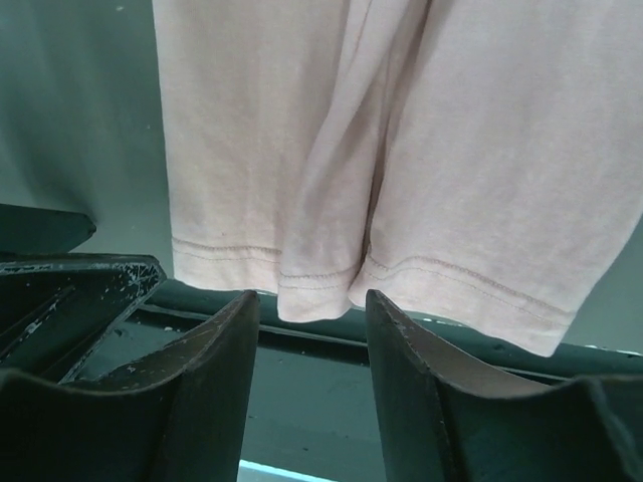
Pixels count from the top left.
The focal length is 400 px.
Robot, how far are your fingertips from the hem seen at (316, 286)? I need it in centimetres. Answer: 3.6
